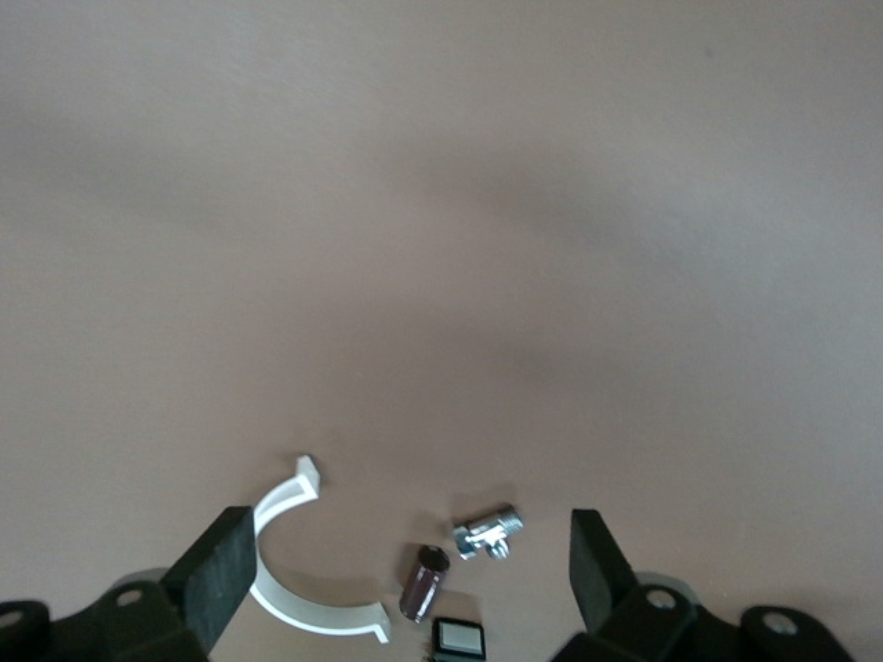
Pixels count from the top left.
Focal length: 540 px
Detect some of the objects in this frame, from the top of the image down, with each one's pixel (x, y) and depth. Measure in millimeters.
silver metal fitting: [490, 531]; 452 mm
dark brown cylinder: [432, 564]; 456 mm
white curved plastic part: [282, 603]; 470 mm

